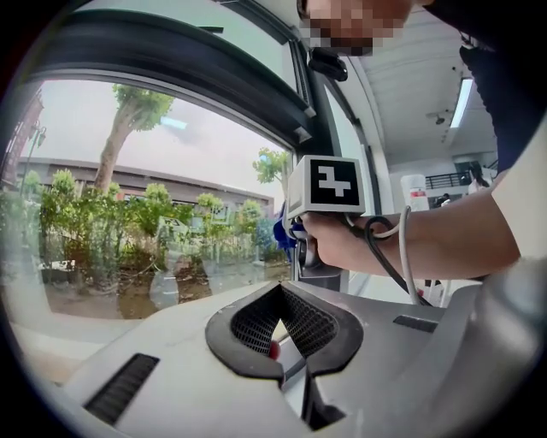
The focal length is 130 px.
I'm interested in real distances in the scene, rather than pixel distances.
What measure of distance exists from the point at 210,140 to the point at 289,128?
0.775 feet

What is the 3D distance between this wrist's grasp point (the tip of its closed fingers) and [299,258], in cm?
9.8

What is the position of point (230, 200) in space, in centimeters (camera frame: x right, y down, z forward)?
(-10.3, -3.5, 26.2)

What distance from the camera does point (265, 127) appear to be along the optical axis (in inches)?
12.65

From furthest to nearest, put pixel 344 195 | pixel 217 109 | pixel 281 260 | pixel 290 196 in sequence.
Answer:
pixel 281 260 > pixel 217 109 > pixel 290 196 > pixel 344 195

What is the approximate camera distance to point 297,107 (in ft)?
0.99

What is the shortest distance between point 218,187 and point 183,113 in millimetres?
174

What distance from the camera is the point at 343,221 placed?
138 millimetres

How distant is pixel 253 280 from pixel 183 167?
0.29 metres

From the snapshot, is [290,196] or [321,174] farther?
[290,196]

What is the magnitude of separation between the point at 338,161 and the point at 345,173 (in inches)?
0.63

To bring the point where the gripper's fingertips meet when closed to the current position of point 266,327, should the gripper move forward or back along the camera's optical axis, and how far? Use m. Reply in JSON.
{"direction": "back", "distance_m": 0.030}

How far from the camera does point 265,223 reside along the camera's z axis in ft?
1.07

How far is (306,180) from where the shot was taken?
127 millimetres

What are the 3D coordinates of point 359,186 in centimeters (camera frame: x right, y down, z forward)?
(8.3, -3.1, 12.0)

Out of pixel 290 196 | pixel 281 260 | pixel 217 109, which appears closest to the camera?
pixel 290 196

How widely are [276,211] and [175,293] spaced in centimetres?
29.6

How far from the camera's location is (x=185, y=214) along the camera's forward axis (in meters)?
0.20

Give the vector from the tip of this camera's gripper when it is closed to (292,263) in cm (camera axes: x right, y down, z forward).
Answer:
(3.3, 9.0, 26.8)

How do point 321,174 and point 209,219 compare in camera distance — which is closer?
point 321,174

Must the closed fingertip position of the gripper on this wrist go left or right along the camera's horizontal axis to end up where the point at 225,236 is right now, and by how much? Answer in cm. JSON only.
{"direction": "left", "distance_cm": 12.0}

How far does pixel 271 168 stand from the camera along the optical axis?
338 mm

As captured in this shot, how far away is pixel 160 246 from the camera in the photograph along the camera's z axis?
169 mm

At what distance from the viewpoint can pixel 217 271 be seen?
9.45 inches

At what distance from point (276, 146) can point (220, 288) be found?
0.39 metres

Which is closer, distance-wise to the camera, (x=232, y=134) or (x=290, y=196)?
(x=290, y=196)

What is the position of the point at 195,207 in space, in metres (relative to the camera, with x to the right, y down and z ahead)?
(-0.154, -0.017, 0.213)
